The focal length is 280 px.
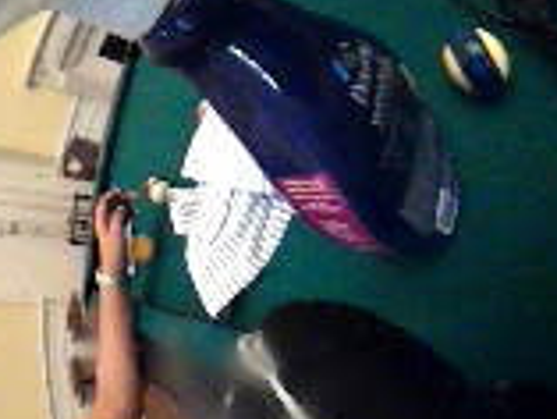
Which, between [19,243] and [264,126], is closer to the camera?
[264,126]

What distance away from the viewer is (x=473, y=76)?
182mm

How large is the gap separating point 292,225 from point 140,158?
0.612 meters

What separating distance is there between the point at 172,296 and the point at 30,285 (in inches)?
107.84

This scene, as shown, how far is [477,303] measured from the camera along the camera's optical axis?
7.12 inches

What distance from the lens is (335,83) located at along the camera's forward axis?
8.2 centimetres

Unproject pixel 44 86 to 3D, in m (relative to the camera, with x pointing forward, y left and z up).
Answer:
(2.001, 2.130, 1.313)

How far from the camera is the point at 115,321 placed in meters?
0.431

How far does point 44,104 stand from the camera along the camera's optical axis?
6.792ft

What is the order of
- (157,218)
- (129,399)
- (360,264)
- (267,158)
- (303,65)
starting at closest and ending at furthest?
(303,65), (267,158), (360,264), (129,399), (157,218)

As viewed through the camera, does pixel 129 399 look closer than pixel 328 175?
No

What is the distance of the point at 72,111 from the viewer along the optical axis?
227.6 centimetres

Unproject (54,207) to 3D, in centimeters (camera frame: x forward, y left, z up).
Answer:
(234.5, 229.8, 14.2)

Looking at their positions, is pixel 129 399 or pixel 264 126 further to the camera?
pixel 129 399

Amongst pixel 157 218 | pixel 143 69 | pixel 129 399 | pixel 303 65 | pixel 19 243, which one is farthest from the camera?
pixel 19 243

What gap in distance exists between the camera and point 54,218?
2.322 m

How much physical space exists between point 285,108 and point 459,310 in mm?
208

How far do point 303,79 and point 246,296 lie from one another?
0.309m

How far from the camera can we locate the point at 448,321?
19.2cm

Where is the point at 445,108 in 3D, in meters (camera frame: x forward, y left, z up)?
(0.235, -0.154, 0.101)

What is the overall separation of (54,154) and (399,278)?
307.3cm

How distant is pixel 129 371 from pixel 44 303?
2.478 m

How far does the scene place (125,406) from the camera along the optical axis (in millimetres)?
378
